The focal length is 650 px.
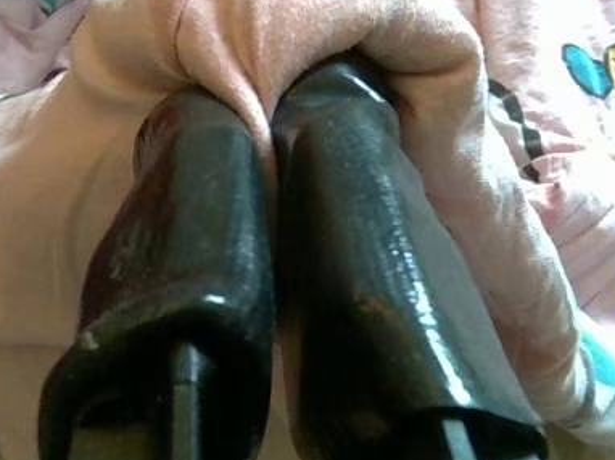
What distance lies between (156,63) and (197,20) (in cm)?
1.1

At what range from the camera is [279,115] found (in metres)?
0.081

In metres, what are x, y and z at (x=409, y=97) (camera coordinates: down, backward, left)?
(-0.020, -0.098, -0.015)

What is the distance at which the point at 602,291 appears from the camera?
1.211ft

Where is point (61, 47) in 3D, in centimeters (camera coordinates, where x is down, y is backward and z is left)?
(-15.8, -52.9, 21.4)

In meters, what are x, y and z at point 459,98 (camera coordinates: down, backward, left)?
(-0.021, -0.102, -0.023)

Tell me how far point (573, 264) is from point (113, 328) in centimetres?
33.1

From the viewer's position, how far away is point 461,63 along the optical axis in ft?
0.327

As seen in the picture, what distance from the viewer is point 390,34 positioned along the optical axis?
0.089 metres

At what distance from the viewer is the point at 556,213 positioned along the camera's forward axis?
1.171ft

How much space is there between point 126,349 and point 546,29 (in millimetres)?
519

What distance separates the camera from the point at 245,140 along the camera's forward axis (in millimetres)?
72

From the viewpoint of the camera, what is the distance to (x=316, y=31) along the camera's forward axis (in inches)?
3.27

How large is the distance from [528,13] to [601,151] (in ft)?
0.466

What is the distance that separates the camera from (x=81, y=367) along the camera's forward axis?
0.078 meters

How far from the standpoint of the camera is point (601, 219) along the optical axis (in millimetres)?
364
